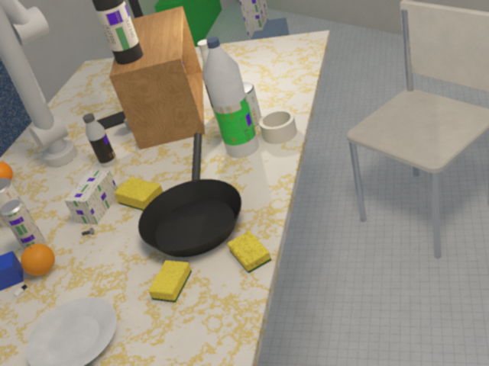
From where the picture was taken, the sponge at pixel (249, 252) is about 118 cm away.
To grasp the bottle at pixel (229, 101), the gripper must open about 8 cm.
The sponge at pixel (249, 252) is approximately 6 cm in width.
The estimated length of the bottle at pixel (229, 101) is 31 cm.
